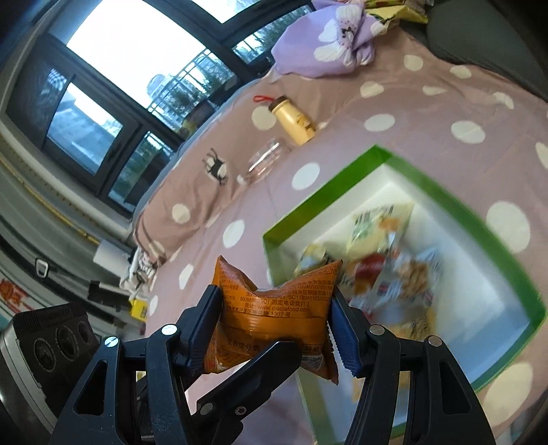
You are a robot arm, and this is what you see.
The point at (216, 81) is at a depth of 38.0 inches.
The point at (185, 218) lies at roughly 25.8 inches from the camera.
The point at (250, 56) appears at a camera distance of 34.6 inches.
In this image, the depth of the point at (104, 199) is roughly 43.4 inches.
